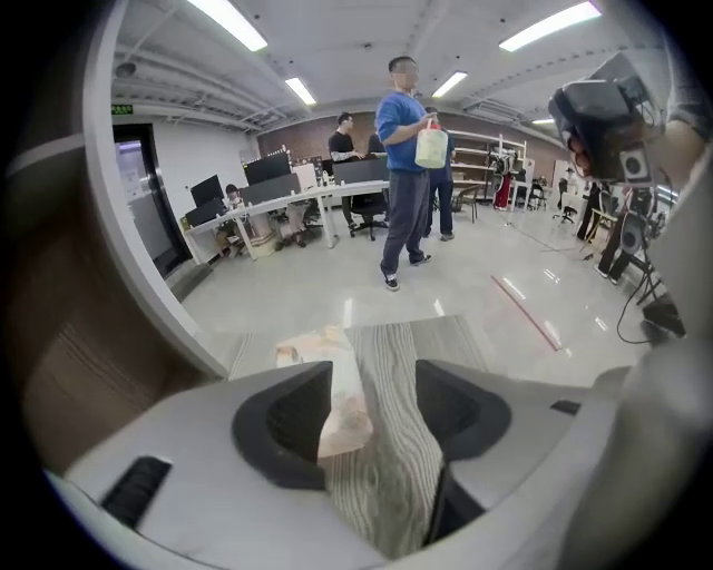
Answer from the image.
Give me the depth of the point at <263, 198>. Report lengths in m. 1.805 m.
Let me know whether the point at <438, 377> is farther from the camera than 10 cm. Nope.
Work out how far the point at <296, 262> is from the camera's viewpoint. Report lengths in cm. 205.4 cm.
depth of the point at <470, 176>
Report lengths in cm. 382.5 cm.
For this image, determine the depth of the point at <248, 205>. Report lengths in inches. 72.5 in.
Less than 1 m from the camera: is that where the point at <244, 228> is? Nope.
